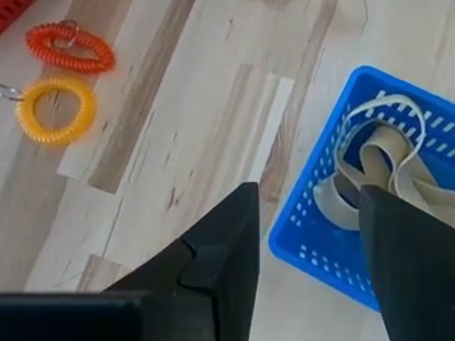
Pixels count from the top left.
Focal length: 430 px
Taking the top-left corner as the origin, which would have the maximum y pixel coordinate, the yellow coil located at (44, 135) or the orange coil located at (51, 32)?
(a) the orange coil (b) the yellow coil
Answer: (b)
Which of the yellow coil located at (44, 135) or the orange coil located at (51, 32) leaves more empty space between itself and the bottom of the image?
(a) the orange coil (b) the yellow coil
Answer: (a)
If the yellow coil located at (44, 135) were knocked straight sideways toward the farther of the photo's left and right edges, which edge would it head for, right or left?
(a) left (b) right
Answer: (b)
